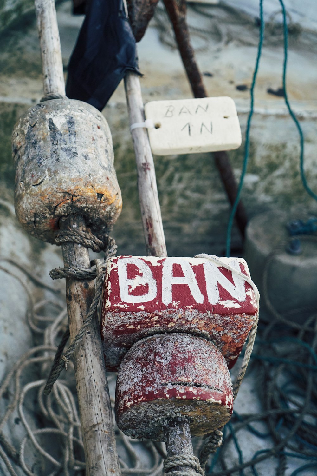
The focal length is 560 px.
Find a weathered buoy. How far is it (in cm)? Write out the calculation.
Position in the image: (175, 303)
Edges: (102, 304), (255, 301)
Size in the image = √((255 − 102)² + (304 − 301)²) = 153 px
Real size ≈ 20.9 cm
Distance from the camera = focal length × real size ÷ size in the image = 560 × 20.9 ÷ 153 = 76.5 cm
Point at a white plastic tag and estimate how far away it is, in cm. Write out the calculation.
Position in the image: (193, 125)
Edges: (148, 129), (239, 124)
Size in the image = √((239 − 148)² + (129 − 124)²) = 91 px
Real size ≈ 15.7 cm
Distance from the camera = focal length × real size ÷ size in the image = 560 × 15.7 ÷ 91 = 96.6 cm
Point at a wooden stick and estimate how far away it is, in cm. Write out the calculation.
Position in the image: (144, 171)
Edges: (130, 73), (157, 255)
Size in the image = √((157 − 130)² + (255 − 73)²) = 184 px
Real size ≈ 31.2 cm
Distance from the camera = focal length × real size ÷ size in the image = 560 × 31.2 ÷ 184 = 95.0 cm
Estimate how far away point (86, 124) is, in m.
0.867
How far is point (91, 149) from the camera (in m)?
0.851
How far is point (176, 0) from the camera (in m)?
1.170
